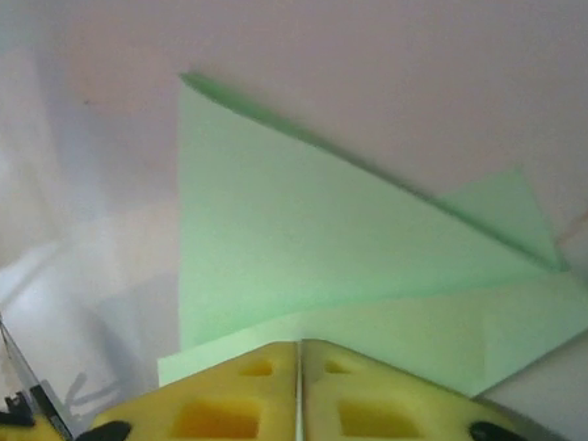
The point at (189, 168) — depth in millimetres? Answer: 123
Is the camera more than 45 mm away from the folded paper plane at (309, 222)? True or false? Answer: true
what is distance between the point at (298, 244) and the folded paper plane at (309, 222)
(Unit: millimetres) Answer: 7
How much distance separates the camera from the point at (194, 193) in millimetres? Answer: 125
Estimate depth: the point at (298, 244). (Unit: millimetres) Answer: 98
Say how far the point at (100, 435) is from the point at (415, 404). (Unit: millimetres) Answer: 41
